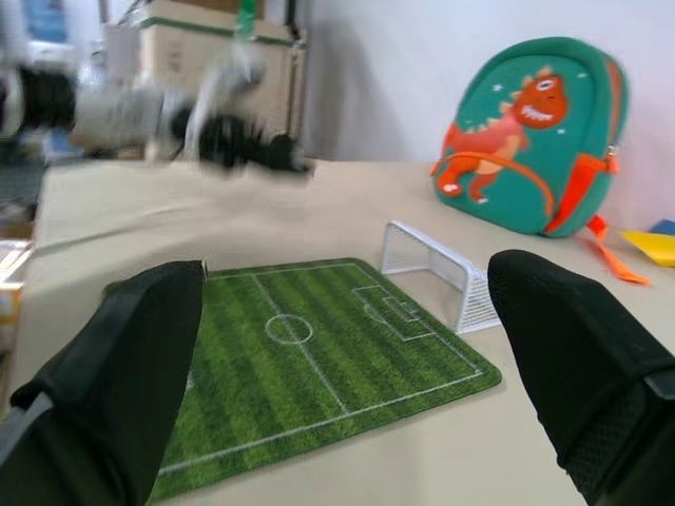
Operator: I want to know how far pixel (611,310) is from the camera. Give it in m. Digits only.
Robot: 0.069
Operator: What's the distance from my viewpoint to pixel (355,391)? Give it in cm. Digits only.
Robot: 24.6
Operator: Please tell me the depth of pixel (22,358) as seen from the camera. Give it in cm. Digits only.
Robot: 24.0
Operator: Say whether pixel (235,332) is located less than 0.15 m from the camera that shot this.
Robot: no
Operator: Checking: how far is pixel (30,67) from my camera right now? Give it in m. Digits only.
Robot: 0.330
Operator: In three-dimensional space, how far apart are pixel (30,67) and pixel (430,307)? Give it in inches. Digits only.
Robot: 15.0
